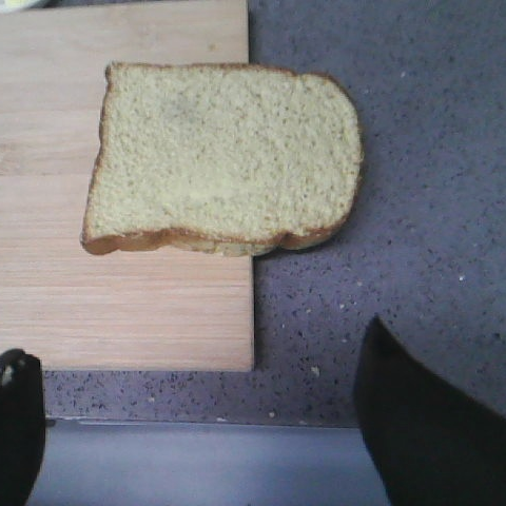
up/down move to align with the bread located at (229, 158) (tool frame) = Up by 16 millimeters
the bread located at (229, 158) side relative to gripper (left/right) = Right
the bread located at (229, 158) approach depth from the jaw tips = 171 millimeters
